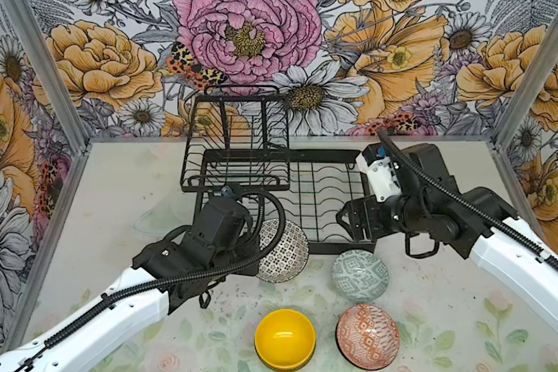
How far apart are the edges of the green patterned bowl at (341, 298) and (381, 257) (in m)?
0.122
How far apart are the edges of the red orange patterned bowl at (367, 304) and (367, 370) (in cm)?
11.9
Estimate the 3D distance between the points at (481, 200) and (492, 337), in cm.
48.4
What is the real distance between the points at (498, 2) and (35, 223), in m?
1.180
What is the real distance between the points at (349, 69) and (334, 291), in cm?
54.5
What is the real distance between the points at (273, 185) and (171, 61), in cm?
48.0
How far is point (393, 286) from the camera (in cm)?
94.0
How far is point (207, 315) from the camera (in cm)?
91.3
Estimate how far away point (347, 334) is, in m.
0.858
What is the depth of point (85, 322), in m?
0.473
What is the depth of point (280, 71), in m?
1.109
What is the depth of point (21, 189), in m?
0.988
